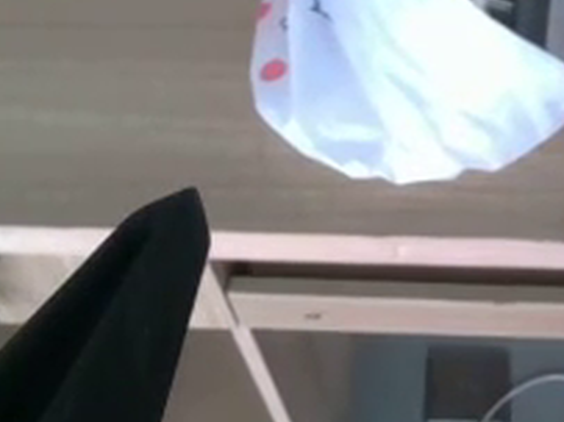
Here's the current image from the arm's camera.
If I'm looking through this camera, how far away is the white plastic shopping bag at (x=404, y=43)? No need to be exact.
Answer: 19 inches
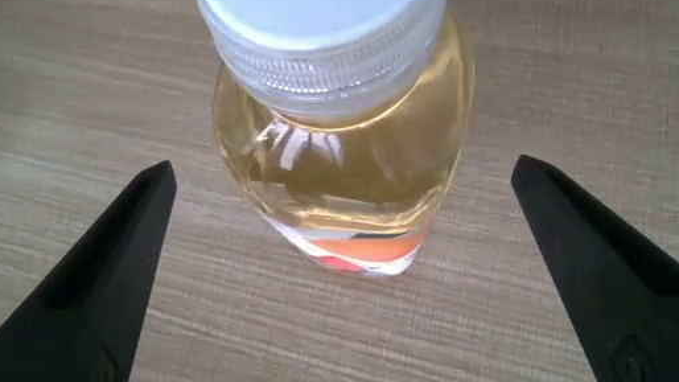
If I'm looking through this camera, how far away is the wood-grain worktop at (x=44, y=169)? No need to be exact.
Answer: 10 inches
